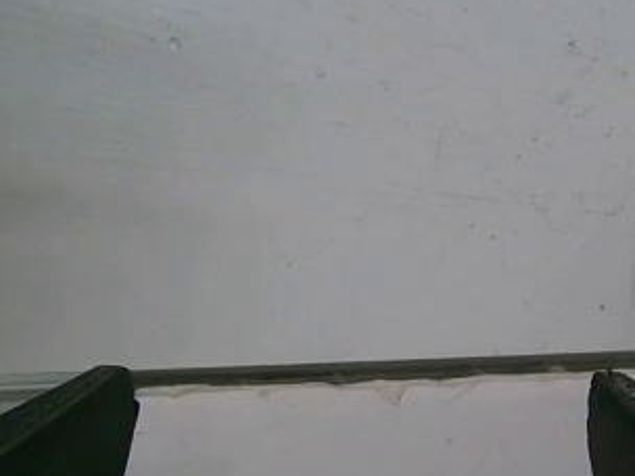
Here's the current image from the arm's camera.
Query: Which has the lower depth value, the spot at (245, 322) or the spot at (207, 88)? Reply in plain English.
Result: Of the spot at (245, 322) and the spot at (207, 88), the camera is closer to the spot at (207, 88).
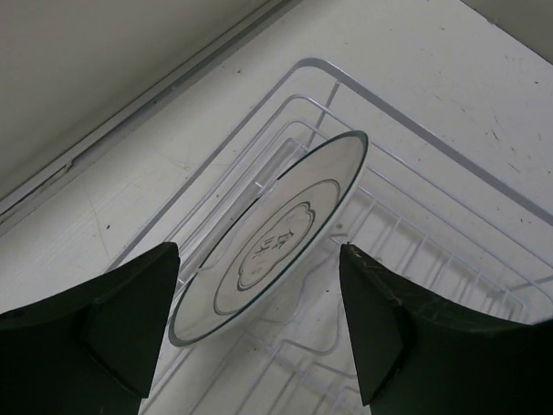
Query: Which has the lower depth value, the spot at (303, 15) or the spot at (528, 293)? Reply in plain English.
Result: Of the spot at (303, 15) and the spot at (528, 293), the camera is closer to the spot at (528, 293).
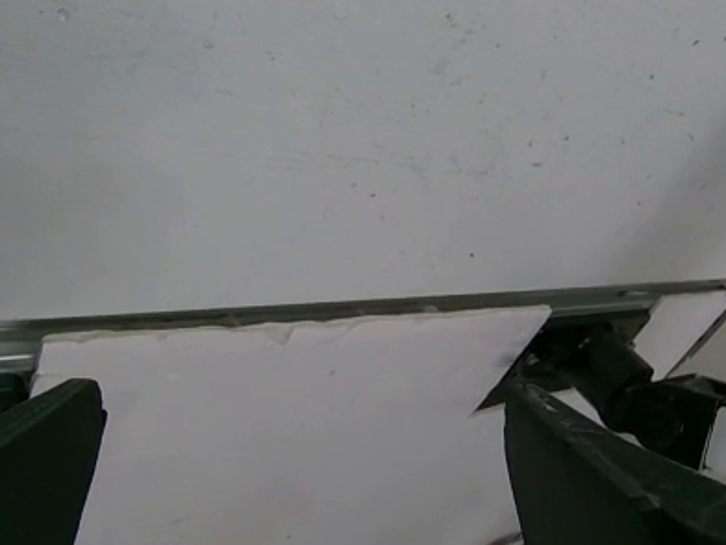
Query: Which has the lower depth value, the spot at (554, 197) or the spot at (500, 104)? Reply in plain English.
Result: Of the spot at (554, 197) and the spot at (500, 104), the camera is closer to the spot at (500, 104).
